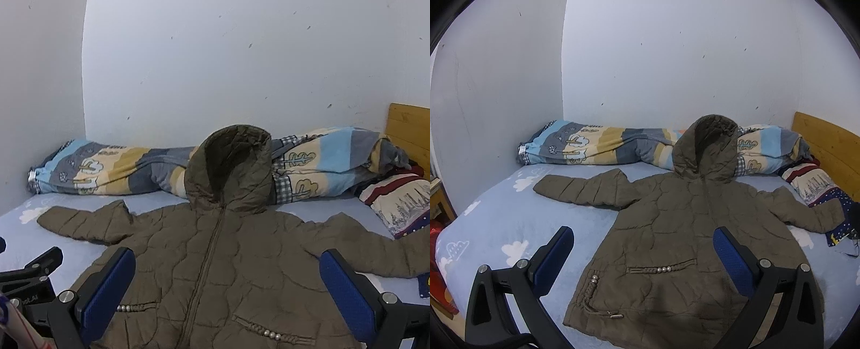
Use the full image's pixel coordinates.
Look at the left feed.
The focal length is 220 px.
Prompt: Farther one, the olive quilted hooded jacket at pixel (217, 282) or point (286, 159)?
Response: point (286, 159)

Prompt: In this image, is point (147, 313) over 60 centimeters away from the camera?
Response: no

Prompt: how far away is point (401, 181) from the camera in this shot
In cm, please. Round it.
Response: around 64 centimeters

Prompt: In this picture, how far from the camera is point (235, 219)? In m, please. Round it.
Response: around 0.58 meters

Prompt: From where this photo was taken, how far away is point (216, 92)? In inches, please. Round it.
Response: around 45 inches

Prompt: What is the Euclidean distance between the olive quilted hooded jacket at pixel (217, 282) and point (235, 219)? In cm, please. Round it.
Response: around 22 centimeters

